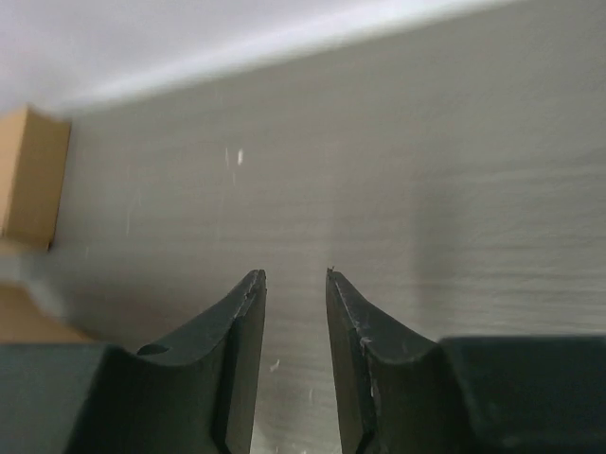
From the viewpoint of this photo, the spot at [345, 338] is 84mm away.
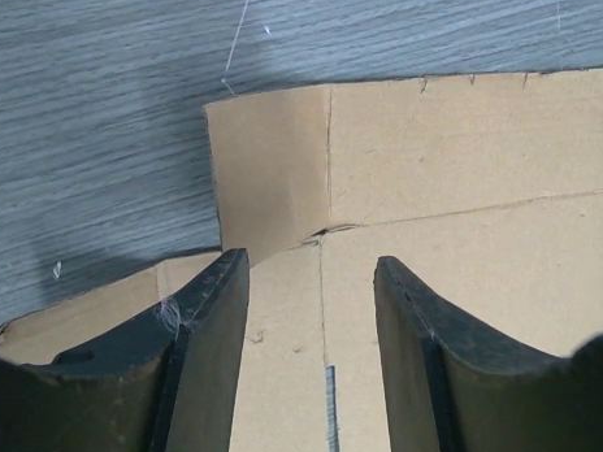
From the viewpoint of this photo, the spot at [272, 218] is 194mm away.
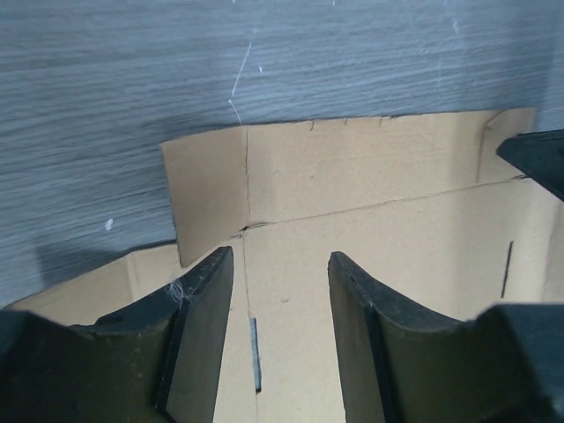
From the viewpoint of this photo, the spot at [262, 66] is 181mm away.
